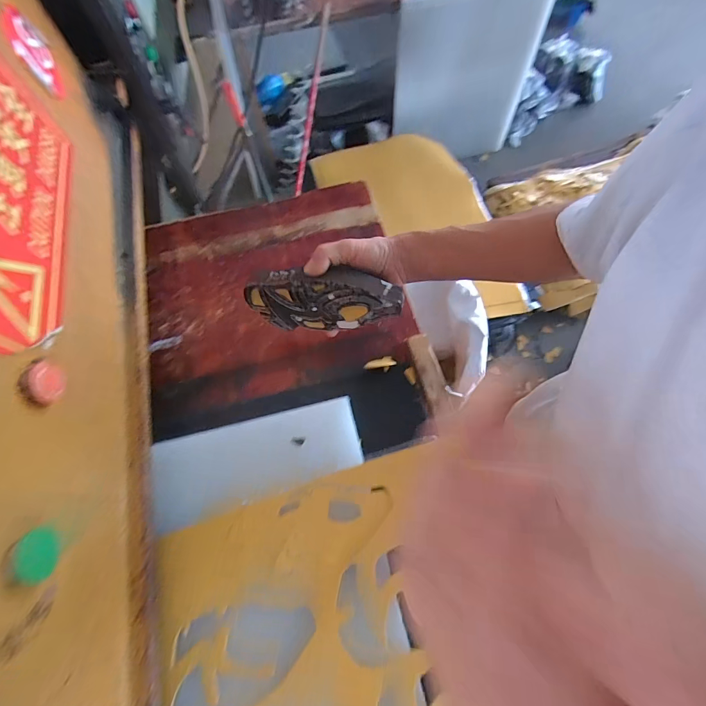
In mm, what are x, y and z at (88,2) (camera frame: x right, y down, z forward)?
(-400, -529, 552)

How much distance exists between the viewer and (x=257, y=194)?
1.825 metres

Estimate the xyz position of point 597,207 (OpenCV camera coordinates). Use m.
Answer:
(0.218, -0.130, 0.326)

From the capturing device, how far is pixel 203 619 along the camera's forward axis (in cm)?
41.0

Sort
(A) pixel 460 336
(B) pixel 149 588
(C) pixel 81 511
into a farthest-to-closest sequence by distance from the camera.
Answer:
(A) pixel 460 336 > (B) pixel 149 588 > (C) pixel 81 511

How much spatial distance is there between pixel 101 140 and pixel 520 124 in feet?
6.850

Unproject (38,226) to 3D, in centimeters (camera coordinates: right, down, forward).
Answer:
(-34.9, -14.1, 40.5)

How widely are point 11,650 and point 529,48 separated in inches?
96.81

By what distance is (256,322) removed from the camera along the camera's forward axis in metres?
0.600

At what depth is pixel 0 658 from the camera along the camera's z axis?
0.842ft

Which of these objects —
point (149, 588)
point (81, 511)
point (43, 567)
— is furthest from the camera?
point (149, 588)

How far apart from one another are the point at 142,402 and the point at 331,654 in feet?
1.239

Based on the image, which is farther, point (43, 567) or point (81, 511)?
point (81, 511)

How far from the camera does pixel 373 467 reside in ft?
1.556

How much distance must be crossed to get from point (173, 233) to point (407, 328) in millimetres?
474

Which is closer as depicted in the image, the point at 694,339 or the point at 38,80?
the point at 694,339

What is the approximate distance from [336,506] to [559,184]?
1.735m

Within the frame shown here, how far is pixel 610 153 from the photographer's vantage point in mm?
1716

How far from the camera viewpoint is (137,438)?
0.454 meters

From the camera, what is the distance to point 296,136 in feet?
5.411

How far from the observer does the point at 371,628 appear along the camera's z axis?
1.342 feet

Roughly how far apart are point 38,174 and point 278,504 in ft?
1.599

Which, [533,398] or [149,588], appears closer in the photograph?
[149,588]
